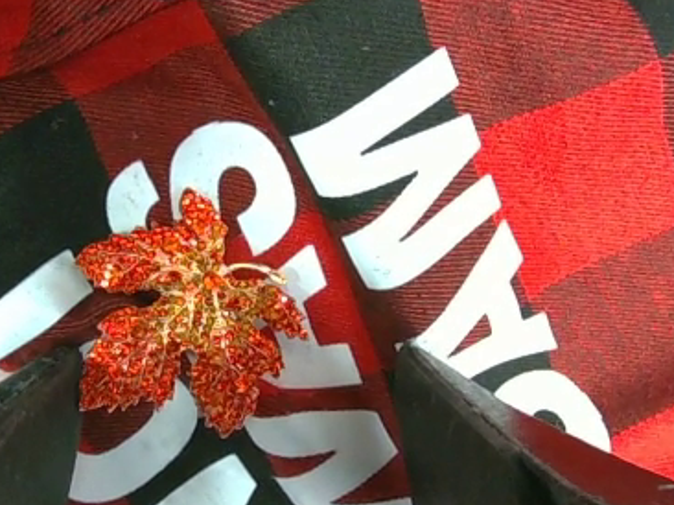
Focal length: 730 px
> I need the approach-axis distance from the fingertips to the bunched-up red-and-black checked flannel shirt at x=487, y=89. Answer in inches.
The bunched-up red-and-black checked flannel shirt at x=487, y=89 is 1.3 in ahead.
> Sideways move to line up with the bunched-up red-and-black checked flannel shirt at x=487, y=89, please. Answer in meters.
Roughly 0.049 m right.
